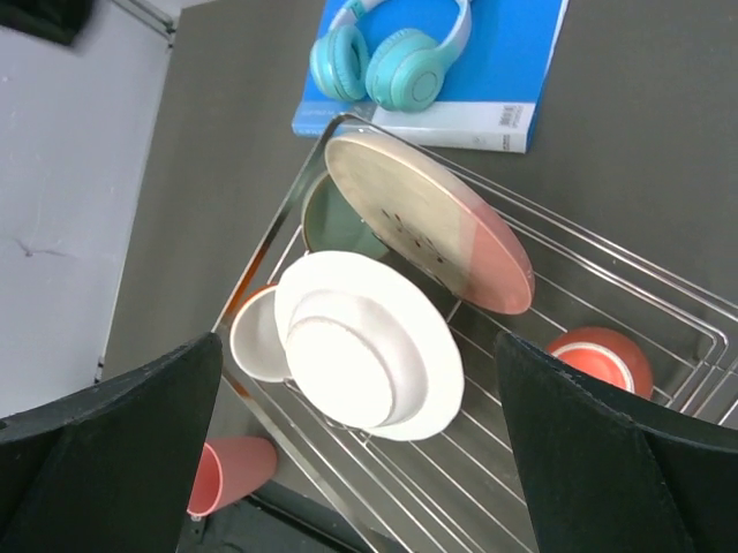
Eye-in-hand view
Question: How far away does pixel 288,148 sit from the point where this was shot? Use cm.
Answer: 63.1cm or so.

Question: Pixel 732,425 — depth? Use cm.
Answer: It's roughly 35.5cm from the lens.

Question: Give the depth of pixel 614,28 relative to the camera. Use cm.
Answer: Maybe 43.9cm.

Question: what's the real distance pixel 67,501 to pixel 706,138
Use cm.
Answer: Just about 49.4cm.

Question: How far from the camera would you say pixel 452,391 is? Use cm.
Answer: About 38.6cm from the camera.

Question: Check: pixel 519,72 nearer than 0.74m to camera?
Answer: Yep

